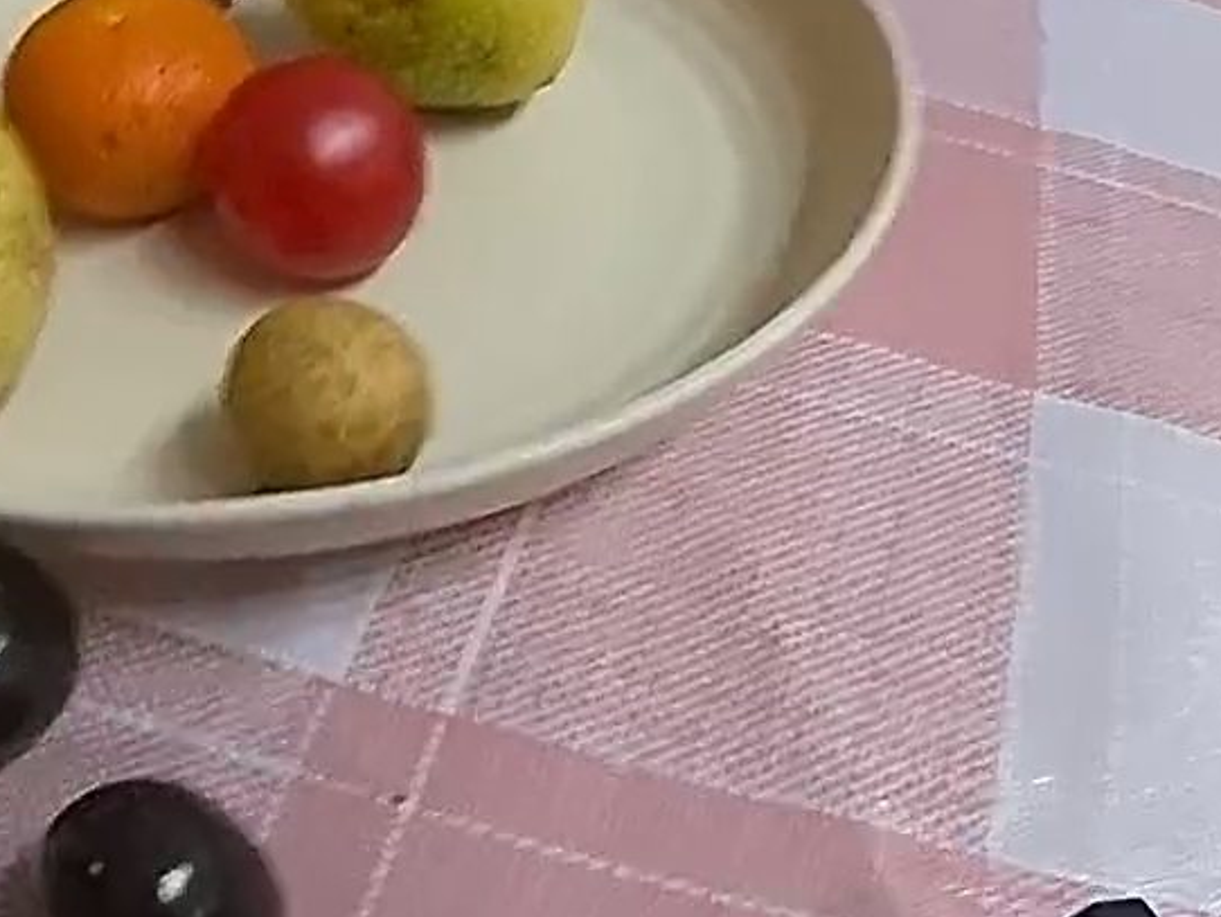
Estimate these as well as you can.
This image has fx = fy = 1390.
When the plate located at 625,242 is moved to the tomato located at 312,161, does it go right or left in the photo?
A: left B: right
A
The plate located at 625,242 stays where it is. Does the small brown fruit located at 323,395 need to be moved left or right to reach it?
A: right B: left
A
Would the gripper, opening to 0.5 inches, be too small for the tomato located at 312,161?
A: No B: Yes
B
In image coordinates, must the small brown fruit located at 323,395 move up or down to reach the plate located at 625,242?
A: down B: up
B
The tomato located at 312,161 remains still. In the picture, must the small brown fruit located at 323,395 travel down or up to get to it?
A: down B: up
B
